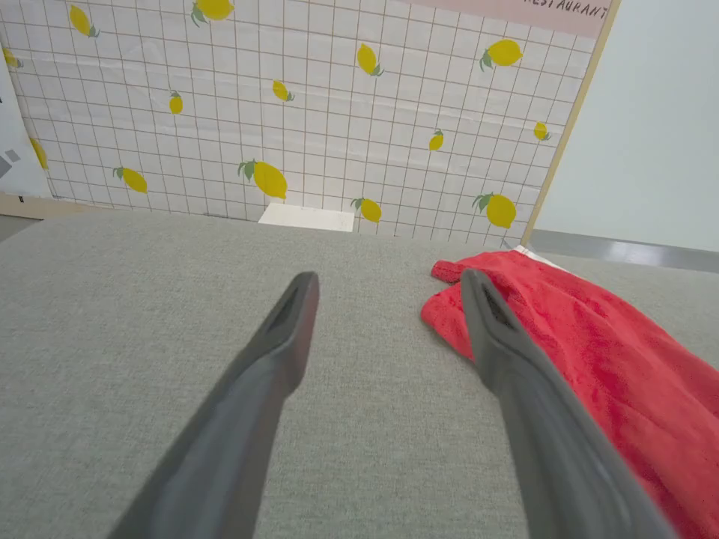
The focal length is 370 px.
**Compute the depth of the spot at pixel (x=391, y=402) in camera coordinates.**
Around 0.233 metres.

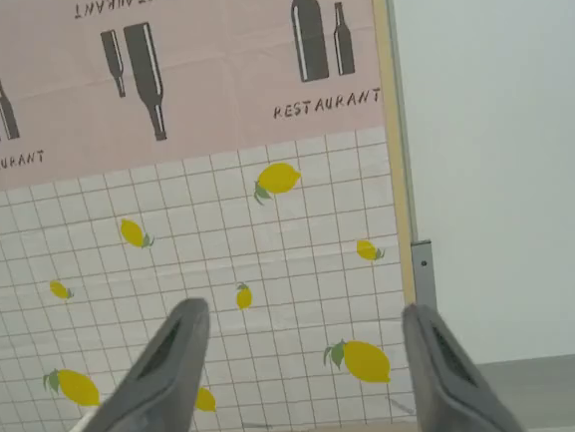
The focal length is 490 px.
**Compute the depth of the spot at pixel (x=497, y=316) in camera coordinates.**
Around 0.993 metres.

